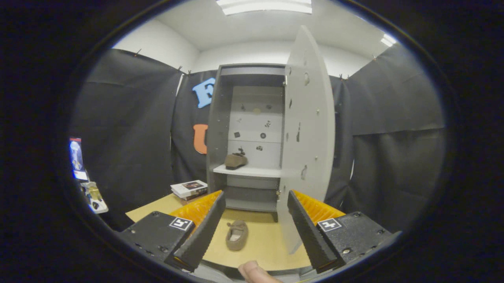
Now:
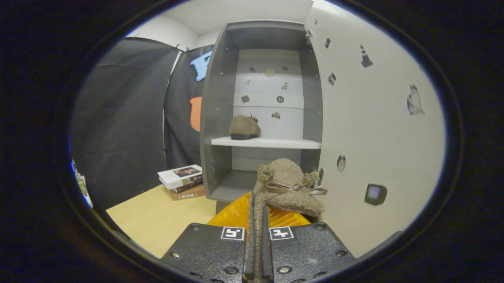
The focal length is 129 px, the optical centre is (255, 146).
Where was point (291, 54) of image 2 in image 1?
[276, 91]
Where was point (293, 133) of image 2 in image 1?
[271, 162]
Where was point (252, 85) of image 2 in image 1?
[242, 123]
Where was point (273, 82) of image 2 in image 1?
[258, 120]
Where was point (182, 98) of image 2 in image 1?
[186, 123]
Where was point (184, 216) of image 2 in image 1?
hidden
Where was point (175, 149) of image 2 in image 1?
[180, 166]
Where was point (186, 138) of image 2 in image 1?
[190, 157]
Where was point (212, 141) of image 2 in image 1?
[214, 170]
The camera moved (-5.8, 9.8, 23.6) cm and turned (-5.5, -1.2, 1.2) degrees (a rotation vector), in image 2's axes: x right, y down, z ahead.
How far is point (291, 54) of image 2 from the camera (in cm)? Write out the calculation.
In image 1: (276, 91)
Lens distortion: too large to triangulate
Depth by eye ≈ 53.3 cm
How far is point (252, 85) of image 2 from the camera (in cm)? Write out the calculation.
In image 1: (242, 123)
Lens distortion: too large to triangulate
Depth by eye ≈ 58.4 cm
